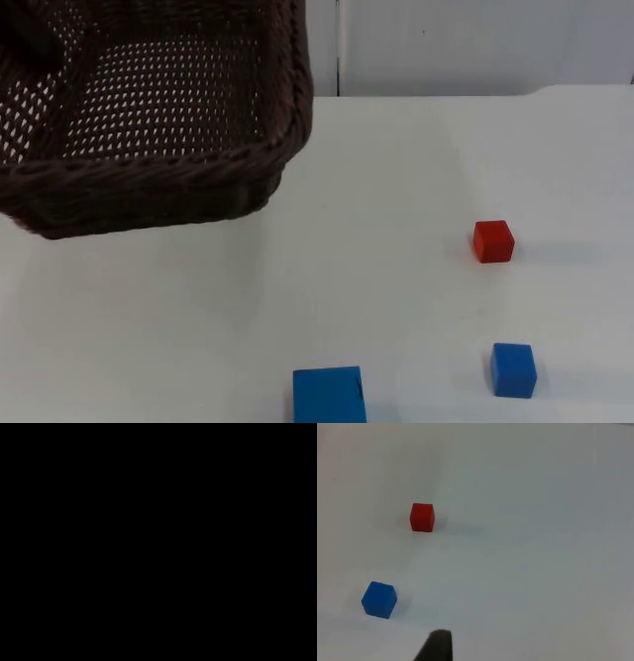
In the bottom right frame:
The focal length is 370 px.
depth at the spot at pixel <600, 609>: 45.4 cm
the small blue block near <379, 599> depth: 42.4 cm
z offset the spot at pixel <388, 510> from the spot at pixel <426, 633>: 13.5 cm
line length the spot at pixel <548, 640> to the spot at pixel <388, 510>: 30.1 cm
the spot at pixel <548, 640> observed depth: 42.5 cm
